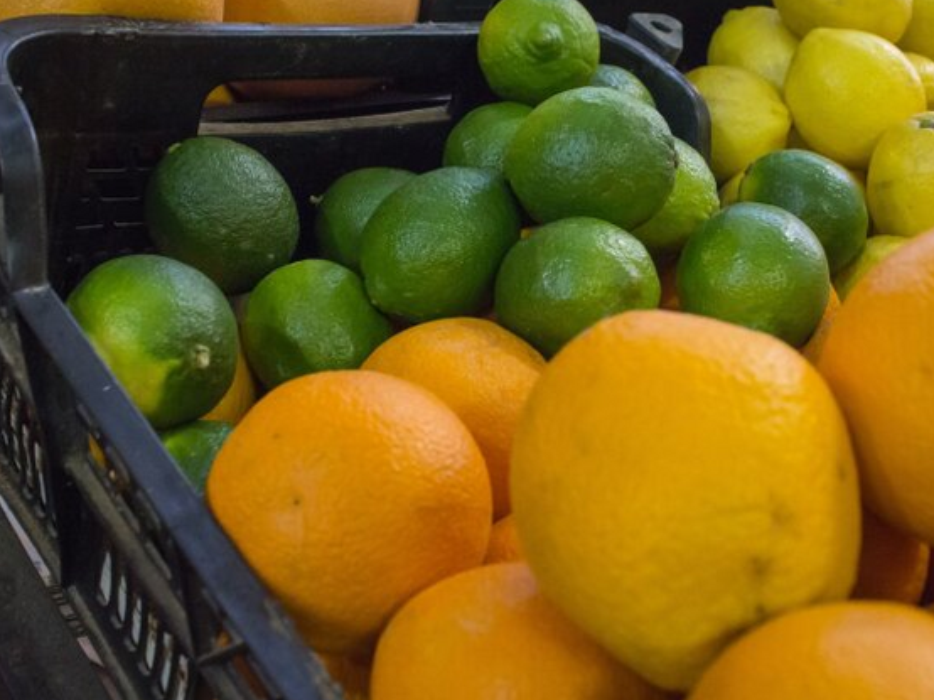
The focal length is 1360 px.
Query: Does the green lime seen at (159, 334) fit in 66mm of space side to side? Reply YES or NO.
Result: YES
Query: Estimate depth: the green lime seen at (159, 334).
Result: 38.1cm
